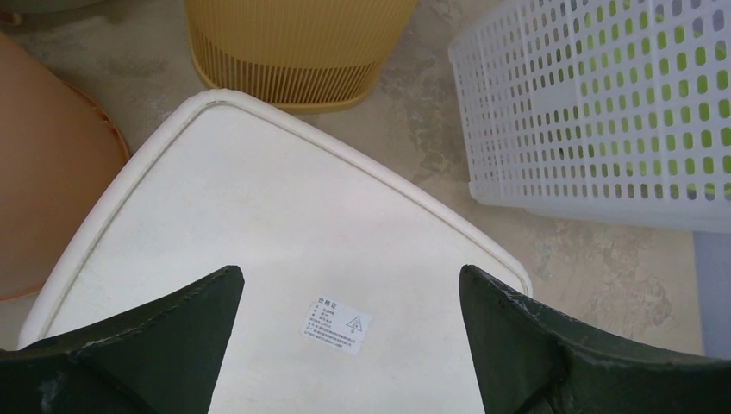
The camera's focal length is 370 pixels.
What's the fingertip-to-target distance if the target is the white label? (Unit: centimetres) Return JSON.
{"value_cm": 14.1}
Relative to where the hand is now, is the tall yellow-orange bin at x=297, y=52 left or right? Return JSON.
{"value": "left"}
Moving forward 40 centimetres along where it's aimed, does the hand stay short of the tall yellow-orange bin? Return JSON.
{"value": false}
